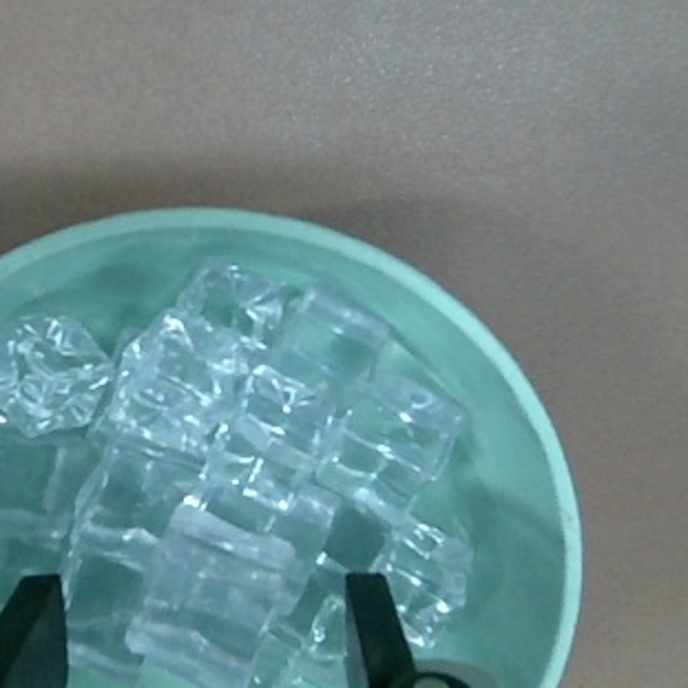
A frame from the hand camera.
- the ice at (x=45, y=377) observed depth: 17.0 centimetres
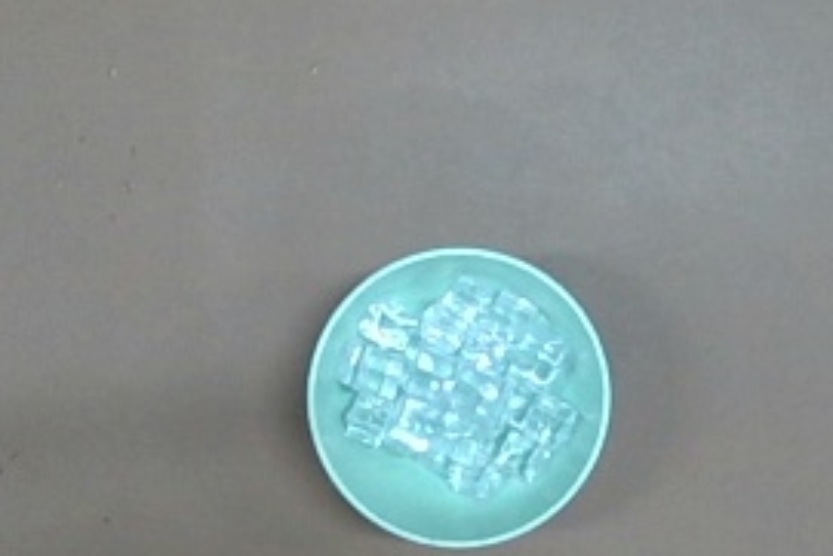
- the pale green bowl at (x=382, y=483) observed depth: 55.4 centimetres
